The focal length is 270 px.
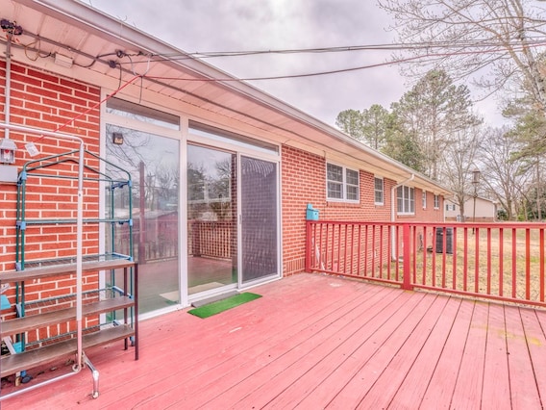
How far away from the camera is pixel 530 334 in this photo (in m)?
2.34

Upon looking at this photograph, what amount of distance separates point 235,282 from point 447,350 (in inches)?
102

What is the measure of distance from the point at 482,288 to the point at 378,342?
557 centimetres

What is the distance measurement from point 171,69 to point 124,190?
1.26 metres

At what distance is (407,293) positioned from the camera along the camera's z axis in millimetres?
3658

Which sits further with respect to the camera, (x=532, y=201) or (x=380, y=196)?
(x=532, y=201)

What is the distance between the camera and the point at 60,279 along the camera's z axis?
238cm

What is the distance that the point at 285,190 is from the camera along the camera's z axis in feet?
15.2

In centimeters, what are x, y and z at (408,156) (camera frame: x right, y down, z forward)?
(697, -250, 1350)

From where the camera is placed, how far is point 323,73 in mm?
2768

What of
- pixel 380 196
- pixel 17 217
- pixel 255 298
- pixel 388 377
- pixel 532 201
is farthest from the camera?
pixel 532 201

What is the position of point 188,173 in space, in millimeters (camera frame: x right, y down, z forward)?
(-990, -372, 3241)

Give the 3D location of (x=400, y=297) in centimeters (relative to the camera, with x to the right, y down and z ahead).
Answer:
(169, 123, 348)

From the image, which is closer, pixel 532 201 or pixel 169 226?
pixel 169 226

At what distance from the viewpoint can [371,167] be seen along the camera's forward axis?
770 cm

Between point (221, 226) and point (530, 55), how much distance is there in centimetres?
688

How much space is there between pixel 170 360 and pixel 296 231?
3.11 metres

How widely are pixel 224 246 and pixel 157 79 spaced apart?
2.11 metres

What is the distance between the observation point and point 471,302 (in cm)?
320

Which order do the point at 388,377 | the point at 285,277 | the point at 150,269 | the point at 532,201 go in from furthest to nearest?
1. the point at 532,201
2. the point at 285,277
3. the point at 150,269
4. the point at 388,377

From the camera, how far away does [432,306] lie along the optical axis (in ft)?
10.3

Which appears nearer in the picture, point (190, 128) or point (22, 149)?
point (22, 149)

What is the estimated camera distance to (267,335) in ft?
8.14
